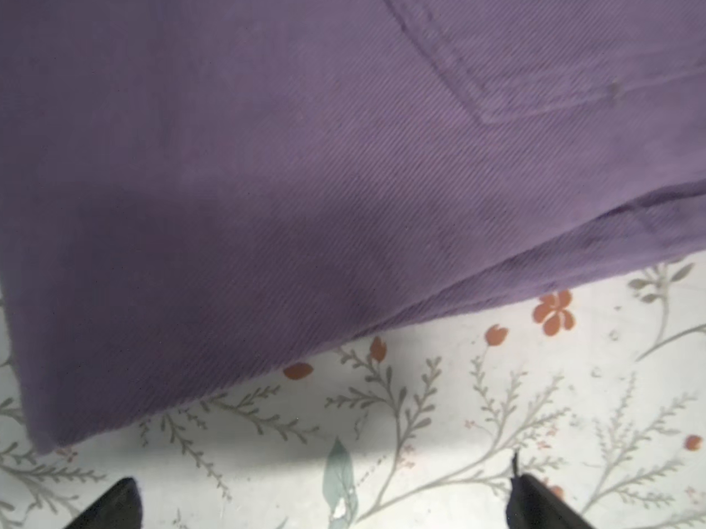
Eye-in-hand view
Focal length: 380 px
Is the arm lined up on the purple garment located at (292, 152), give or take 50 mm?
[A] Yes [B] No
B
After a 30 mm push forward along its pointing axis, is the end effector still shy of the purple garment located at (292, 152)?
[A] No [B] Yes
B
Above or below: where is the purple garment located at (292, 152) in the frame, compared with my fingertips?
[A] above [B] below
A
